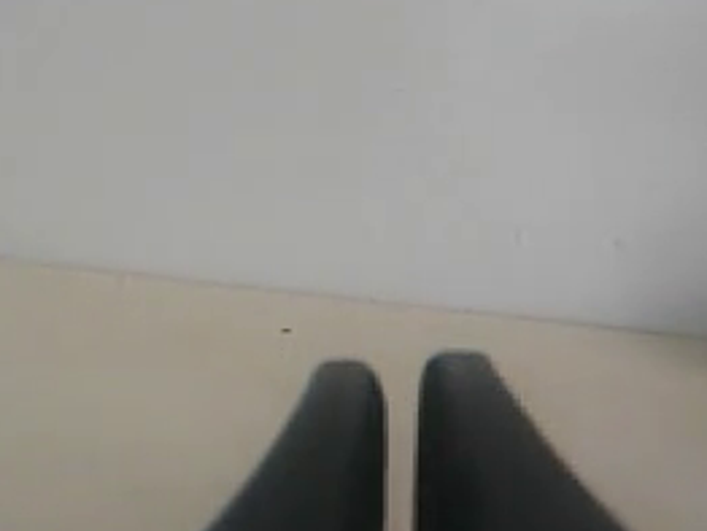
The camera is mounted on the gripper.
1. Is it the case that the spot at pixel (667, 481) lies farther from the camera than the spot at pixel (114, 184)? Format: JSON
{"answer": false}
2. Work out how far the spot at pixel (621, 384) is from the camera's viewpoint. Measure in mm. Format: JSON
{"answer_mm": 675}
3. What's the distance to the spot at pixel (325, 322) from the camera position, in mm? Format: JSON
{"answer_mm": 710}
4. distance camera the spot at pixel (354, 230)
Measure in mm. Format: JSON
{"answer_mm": 723}
